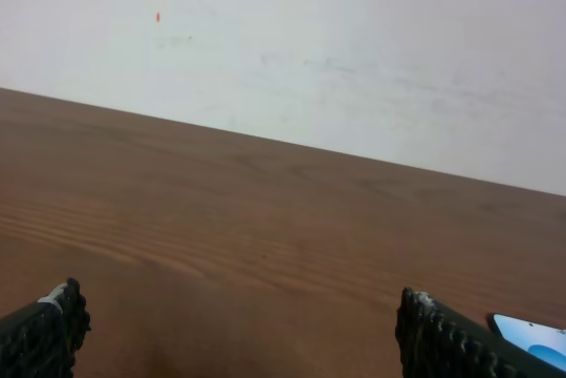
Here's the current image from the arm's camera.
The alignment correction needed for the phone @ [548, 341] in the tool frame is 27.7 cm to the right and 18.8 cm down.
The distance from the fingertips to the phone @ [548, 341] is 36.5 cm.
